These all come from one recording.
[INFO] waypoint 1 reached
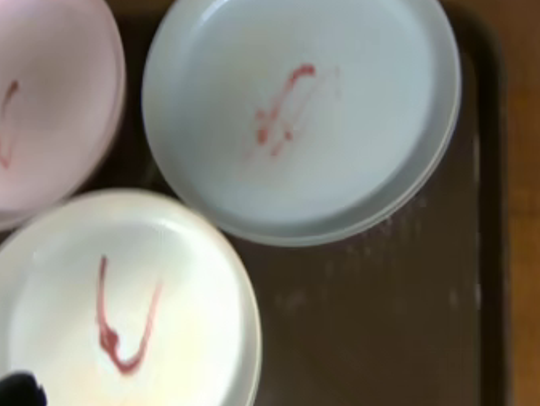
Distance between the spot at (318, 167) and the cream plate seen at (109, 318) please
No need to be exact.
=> I'd say 16 cm.
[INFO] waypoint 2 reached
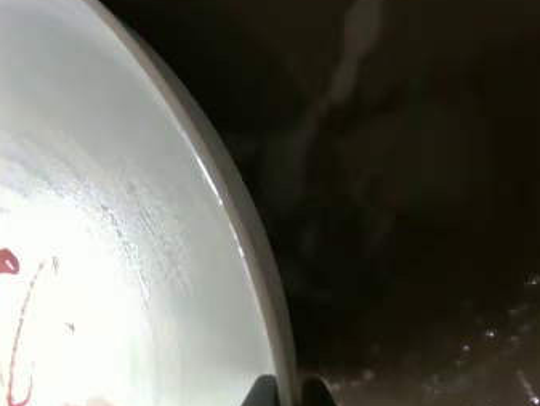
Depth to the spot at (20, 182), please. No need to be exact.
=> It's roughly 13 cm from the lens.
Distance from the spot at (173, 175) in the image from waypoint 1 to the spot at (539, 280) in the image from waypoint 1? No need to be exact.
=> They're about 22 cm apart.
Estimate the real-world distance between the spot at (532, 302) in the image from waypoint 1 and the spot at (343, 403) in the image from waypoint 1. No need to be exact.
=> Somewhere around 12 cm.
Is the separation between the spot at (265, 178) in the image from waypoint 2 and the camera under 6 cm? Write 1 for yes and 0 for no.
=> 0
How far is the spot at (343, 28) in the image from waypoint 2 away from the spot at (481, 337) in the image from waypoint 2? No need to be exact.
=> It's about 6 cm.
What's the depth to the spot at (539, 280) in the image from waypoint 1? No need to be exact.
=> Looks like 28 cm.
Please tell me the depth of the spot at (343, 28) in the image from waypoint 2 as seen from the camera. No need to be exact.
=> Around 9 cm.
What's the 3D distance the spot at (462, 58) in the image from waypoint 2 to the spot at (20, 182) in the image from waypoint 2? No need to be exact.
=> About 11 cm apart.
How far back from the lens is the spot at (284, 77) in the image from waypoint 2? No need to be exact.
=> It's 10 cm away.
